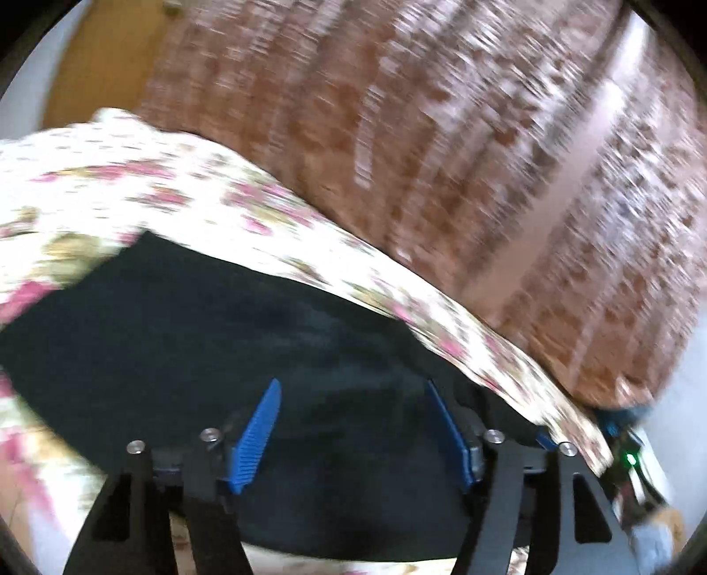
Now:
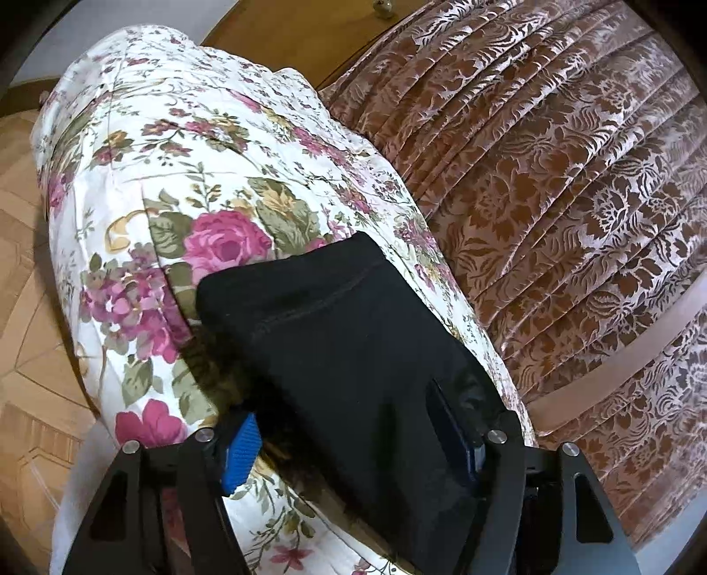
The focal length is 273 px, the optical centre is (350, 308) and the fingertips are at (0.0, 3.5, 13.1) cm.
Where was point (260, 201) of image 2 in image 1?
[53, 258]
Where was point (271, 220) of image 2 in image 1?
[61, 269]
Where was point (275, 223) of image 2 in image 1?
[63, 269]
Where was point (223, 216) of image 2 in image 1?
[23, 288]
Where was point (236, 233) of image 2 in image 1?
[30, 295]
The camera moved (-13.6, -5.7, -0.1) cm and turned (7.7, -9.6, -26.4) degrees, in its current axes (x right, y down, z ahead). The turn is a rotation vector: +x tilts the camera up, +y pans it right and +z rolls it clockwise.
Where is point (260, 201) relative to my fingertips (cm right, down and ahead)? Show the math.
Match in image 1: (53, 258)
Lens distortion: too large to triangulate
Estimated depth ≈ 17.2 cm
Right of the camera ≈ -6.3 cm
Down from the camera ≈ -7.5 cm
Offset = (right, down, depth) - fingertips = (-6.3, -7.5, 17.2) - (0.0, 3.5, 13.1) = (-6.3, -11.0, 4.1) cm
If I closed now, would that point be between the fingertips? no
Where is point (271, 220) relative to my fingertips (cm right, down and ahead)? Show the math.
Match in image 1: (61, 269)
Lens distortion: too large to triangulate
Estimated depth ≈ 17.1 cm
Right of the camera ≈ -5.4 cm
Down from the camera ≈ -5.9 cm
Offset = (right, down, depth) - fingertips = (-5.4, -5.9, 17.1) - (0.0, 3.5, 13.1) = (-5.4, -9.4, 4.0) cm
If I closed now, would that point be between the fingertips? no
